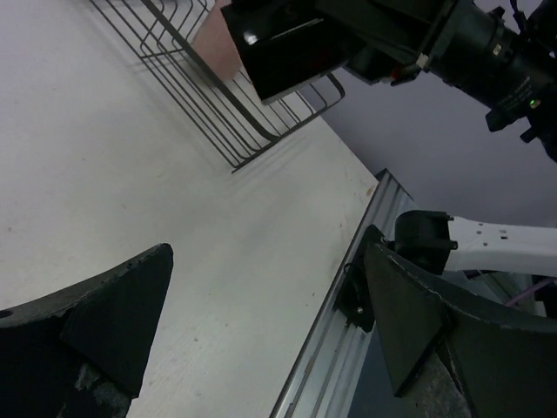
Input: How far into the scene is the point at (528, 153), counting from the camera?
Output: I'd say 24.9 in.
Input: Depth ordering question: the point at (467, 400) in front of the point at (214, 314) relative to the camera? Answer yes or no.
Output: Yes
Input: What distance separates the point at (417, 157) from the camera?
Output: The camera is 28.4 in from the point at (417, 157).
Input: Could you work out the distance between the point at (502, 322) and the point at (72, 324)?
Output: Just about 3.9 in.
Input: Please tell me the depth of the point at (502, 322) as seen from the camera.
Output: Somewhere near 2.8 in.
